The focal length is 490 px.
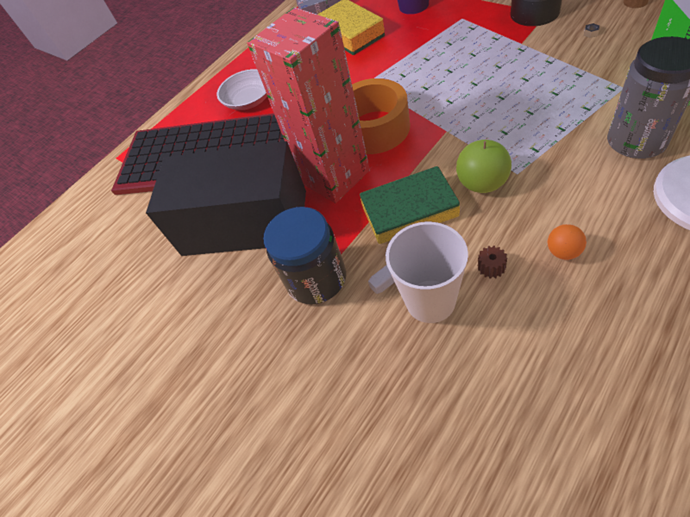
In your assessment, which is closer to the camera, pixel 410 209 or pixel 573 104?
pixel 410 209

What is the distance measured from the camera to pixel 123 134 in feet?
6.635

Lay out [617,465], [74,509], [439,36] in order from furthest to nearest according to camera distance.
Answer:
1. [439,36]
2. [74,509]
3. [617,465]

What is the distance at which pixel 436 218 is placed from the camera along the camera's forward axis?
580mm

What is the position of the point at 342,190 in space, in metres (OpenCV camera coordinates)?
(-0.003, -0.089, 0.638)

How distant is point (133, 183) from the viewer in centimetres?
72.1

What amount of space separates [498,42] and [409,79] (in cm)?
15.5

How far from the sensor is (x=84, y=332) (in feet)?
1.973

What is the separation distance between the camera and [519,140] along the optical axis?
0.641 metres

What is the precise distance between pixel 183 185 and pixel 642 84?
0.520 m

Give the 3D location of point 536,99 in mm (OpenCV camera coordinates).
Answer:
(266, -222, 678)

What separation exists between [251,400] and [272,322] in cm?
9.0

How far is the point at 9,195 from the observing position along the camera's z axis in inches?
76.41

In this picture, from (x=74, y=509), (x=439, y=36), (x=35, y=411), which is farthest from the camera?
(x=439, y=36)

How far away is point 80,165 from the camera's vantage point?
196.3 cm

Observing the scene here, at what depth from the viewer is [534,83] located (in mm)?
697

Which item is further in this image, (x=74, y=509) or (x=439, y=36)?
(x=439, y=36)

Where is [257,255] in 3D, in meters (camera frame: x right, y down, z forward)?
(-0.111, -0.004, 0.617)

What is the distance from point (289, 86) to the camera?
0.504 m

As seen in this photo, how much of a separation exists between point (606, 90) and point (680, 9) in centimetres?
12.2

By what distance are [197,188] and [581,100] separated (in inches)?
20.44

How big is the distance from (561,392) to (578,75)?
46.7cm
